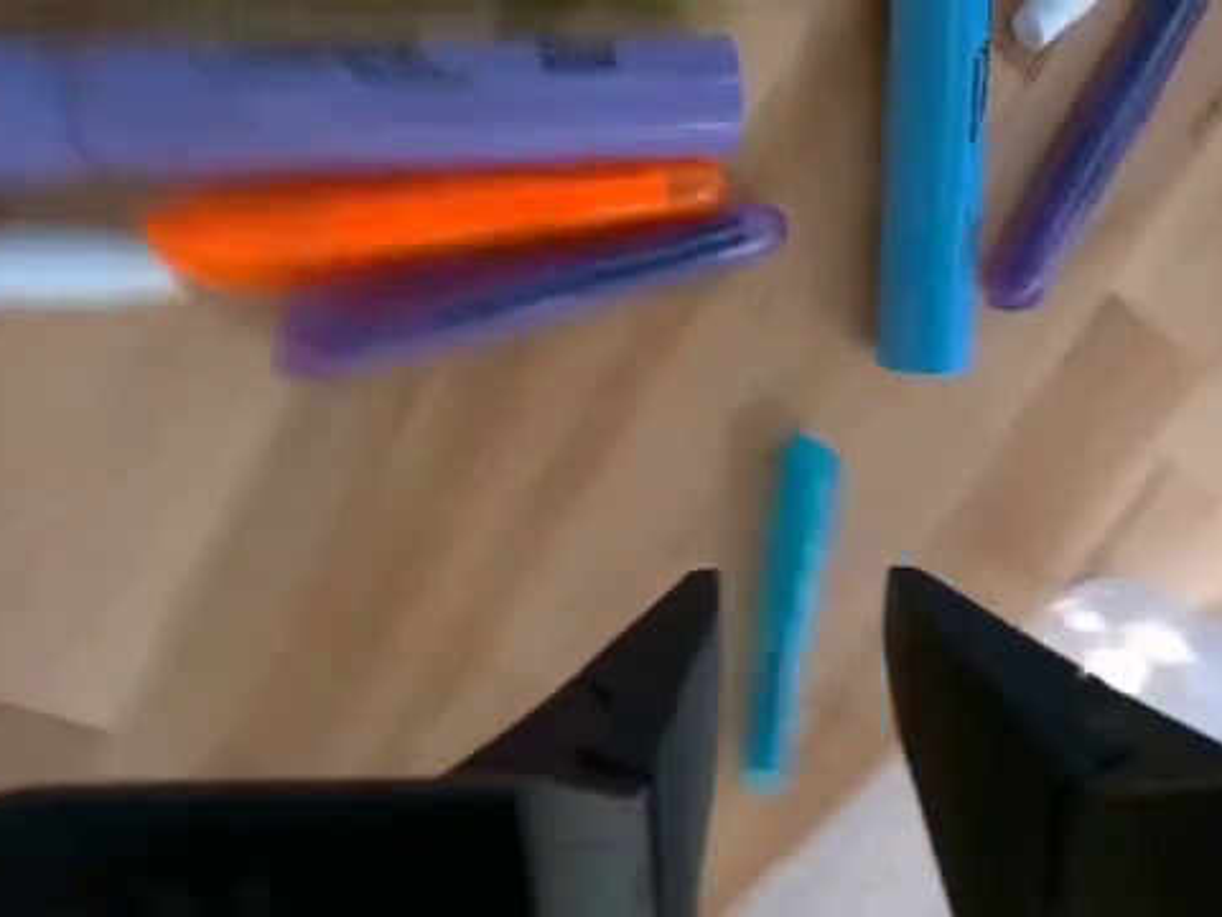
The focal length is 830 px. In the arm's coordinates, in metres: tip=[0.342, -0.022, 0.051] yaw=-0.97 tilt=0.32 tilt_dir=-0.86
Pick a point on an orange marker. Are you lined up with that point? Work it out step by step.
Orange marker: pixel (426, 217)
Where the gripper would land: (693, 460)
Error right in the image ≈ -0.044 m
Error up in the image ≈ 0.047 m
Image right, in the arm's axes = (cos(yaw), sin(yaw)) = (cos(-0.97), sin(-0.97)) = (0.565, -0.825)
Image up, in the arm's axes = (-sin(yaw), cos(yaw)) = (0.825, 0.565)
Move = error right × image right + error up × image up = -0.044 × (0.565, -0.825) + 0.047 × (0.825, 0.565) = (0.014, 0.063) m
Goal = tip + move = (0.342, -0.022) + (0.014, 0.063) = (0.356, 0.041) m
Length of the move = √(0.014² + 0.063²) = 0.065 m
Lined up (within 0.02 m)? 0.065 ≥ 0.02, so no
